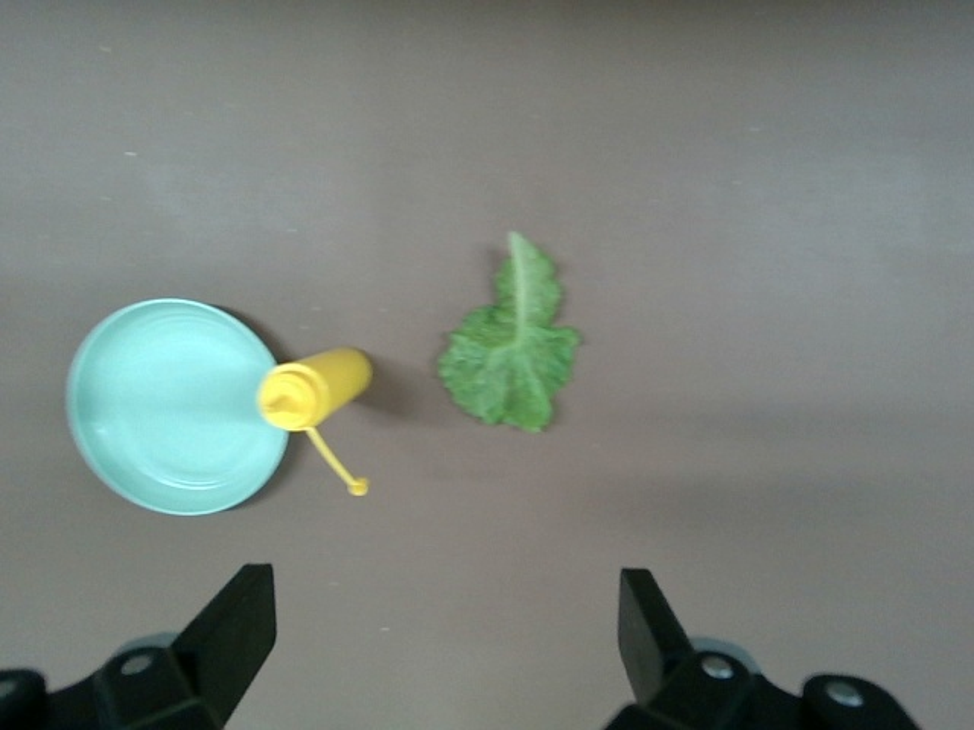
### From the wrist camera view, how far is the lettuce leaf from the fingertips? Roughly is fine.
361 millimeters

